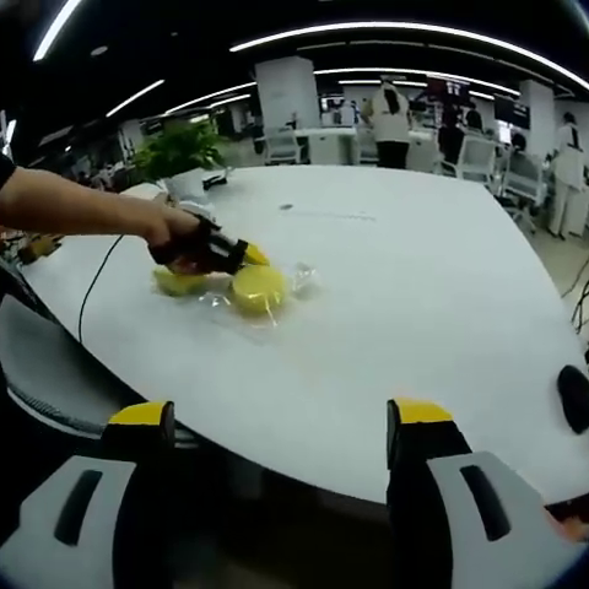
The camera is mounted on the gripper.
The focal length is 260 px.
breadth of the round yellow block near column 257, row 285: 3.0 inches.
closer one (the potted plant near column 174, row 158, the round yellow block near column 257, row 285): The round yellow block.
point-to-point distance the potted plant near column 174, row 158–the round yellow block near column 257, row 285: 26.3 inches.
